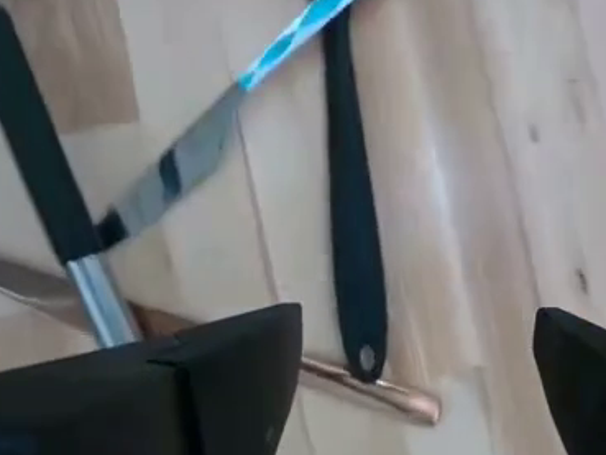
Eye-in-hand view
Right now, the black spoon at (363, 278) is 136 mm from the gripper tips.
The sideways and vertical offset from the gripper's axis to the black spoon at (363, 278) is 13 mm left and 48 mm down.
